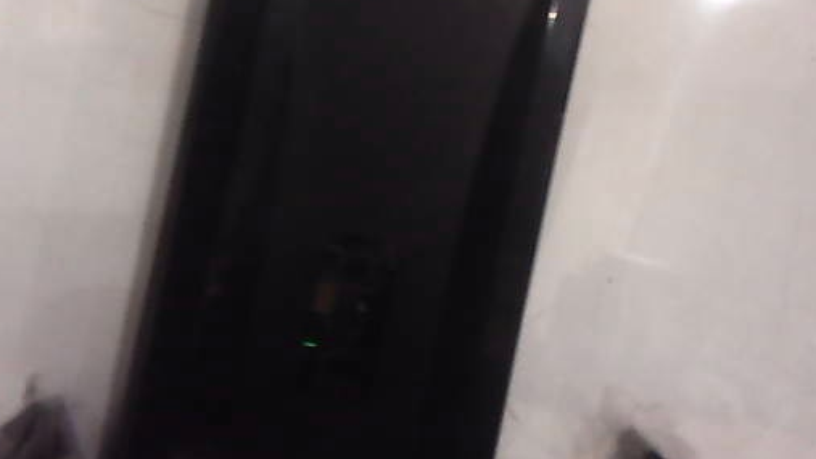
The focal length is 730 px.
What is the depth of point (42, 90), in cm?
10.4
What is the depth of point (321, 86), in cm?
10.0
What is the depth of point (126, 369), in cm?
10.8
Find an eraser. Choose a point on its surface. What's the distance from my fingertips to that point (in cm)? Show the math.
Where the fingertips would meet: pixel (328, 436), depth ≈ 9.5 cm
Eraser: pixel (372, 173), depth ≈ 10.3 cm
Forward = object depth - fingertip depth = 10.3 - 9.5 = 0.8 cm
Right of the fingertips ≈ 0.5 cm
Down from the fingertips ≈ -3.4 cm
Distance = √(forward² + right² + down²) = √(0.8² + 0.5² + (-3.4)²) = 3.5 cm
